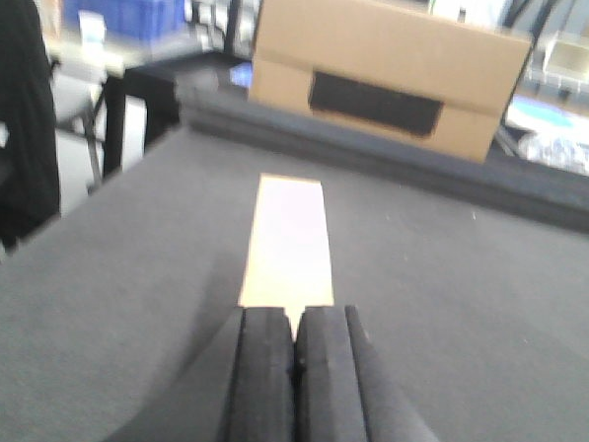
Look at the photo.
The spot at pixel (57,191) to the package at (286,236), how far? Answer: 0.899 m
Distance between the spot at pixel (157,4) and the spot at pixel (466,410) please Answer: 1.428 m
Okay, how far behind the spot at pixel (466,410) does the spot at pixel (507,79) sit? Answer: 0.399 m
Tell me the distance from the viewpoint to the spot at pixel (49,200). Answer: 1.038 m
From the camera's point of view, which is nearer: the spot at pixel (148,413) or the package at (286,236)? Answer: the spot at pixel (148,413)
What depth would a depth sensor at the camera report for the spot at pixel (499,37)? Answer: 0.811 m
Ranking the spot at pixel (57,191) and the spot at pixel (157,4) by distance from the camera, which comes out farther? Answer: the spot at pixel (157,4)
